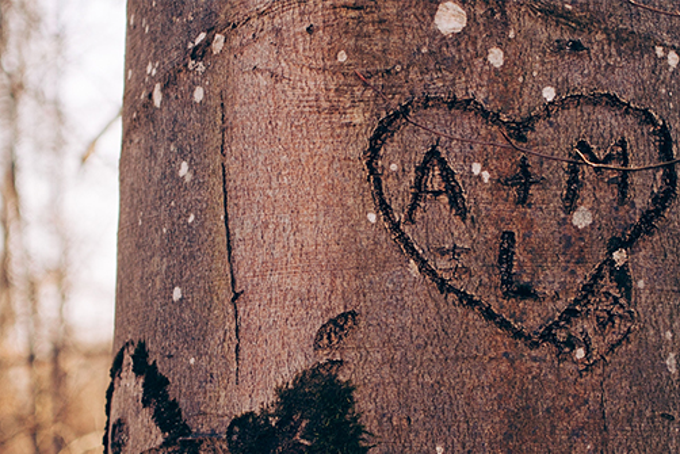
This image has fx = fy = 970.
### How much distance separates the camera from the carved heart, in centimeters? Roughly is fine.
57cm

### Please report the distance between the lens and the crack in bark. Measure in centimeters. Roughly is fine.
61cm

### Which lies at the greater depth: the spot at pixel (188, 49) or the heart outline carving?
the spot at pixel (188, 49)

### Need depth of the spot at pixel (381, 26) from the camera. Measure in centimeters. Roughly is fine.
60cm

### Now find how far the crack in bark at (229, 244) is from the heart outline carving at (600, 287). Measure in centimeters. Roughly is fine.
23cm

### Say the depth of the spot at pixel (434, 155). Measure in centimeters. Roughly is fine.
57cm

